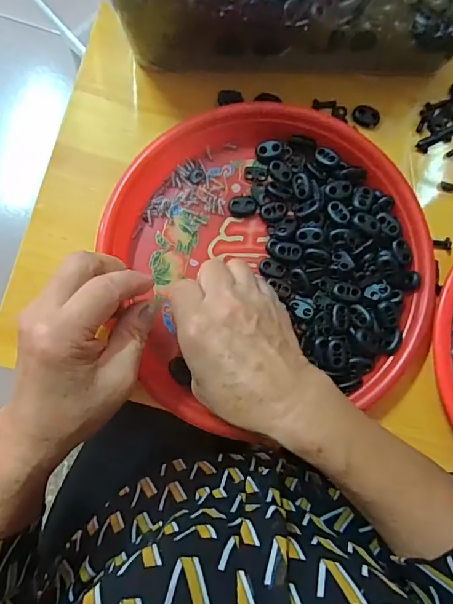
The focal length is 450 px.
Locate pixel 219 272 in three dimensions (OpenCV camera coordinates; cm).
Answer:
(-0.5, -2.0, 30.4)

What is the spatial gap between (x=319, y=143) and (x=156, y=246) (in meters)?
0.15

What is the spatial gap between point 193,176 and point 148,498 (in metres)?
0.26

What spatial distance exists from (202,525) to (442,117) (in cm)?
35.3

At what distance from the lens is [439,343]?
33.4 centimetres

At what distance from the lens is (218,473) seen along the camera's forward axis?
1.228 ft

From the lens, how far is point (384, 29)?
0.32 metres

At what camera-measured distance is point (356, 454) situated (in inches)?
10.11

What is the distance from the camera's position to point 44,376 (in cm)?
22.9

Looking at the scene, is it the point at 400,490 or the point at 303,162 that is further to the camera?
the point at 303,162

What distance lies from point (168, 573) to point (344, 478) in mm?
109

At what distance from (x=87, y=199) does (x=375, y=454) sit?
0.27 meters

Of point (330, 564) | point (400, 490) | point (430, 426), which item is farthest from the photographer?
point (430, 426)

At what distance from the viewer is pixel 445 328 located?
0.33 metres

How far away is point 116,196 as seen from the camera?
321 millimetres

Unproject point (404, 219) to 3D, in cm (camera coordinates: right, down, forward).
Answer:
(13.2, -6.2, 33.8)

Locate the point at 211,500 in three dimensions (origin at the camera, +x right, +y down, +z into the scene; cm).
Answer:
(-1.1, 14.3, 32.6)

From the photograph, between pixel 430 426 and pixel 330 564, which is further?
pixel 430 426

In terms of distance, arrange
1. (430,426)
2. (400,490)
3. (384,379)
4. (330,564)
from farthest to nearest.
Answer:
1. (430,426)
2. (384,379)
3. (400,490)
4. (330,564)

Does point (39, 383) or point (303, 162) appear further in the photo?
point (303, 162)

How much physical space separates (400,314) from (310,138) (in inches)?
5.95

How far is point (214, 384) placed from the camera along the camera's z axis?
0.870ft

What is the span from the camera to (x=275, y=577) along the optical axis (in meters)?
0.22
